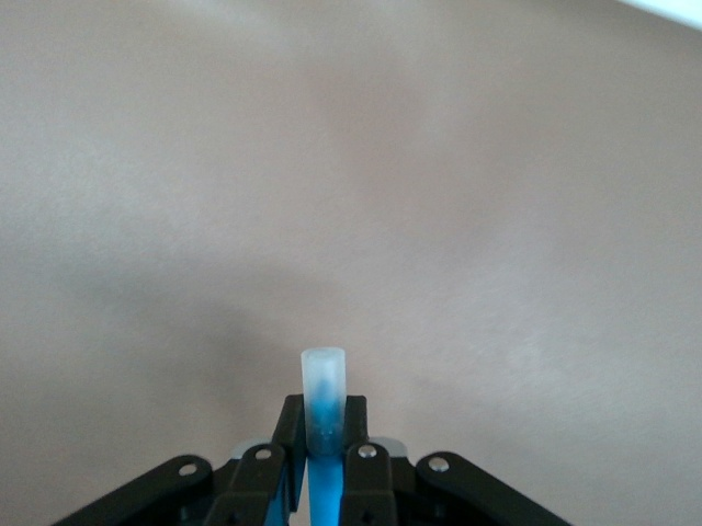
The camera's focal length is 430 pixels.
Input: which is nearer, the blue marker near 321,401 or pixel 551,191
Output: Closer: the blue marker near 321,401
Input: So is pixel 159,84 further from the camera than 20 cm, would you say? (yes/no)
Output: yes
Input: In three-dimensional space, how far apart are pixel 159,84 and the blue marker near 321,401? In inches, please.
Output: Straight line: 10.0 in.
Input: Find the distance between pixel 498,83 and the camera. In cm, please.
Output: Close to 28.8 cm.
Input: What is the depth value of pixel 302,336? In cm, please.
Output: It's roughly 26.8 cm from the lens.
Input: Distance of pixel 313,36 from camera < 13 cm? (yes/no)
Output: no
